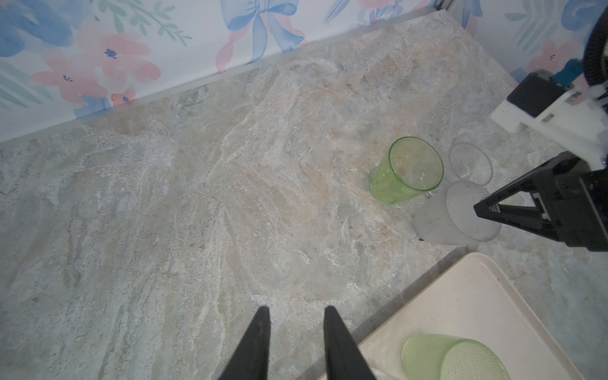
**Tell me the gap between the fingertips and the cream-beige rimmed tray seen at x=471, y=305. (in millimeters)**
328 millimeters away.

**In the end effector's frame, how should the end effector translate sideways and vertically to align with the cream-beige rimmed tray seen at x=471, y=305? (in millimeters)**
Move the gripper 243 millimeters right and 174 millimeters down.

